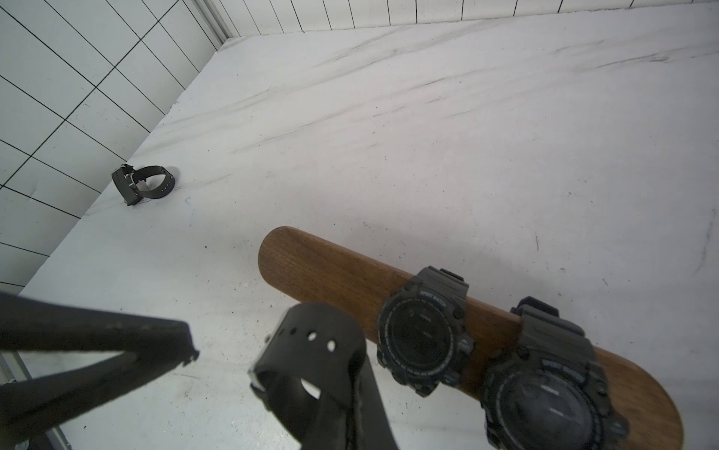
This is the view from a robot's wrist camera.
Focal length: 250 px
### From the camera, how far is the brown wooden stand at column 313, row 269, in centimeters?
19.2 cm.

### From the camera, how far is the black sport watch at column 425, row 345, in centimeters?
13.8 cm.

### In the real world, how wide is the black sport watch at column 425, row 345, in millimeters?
48 mm.

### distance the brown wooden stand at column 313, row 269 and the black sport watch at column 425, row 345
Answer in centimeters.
9.3 cm.

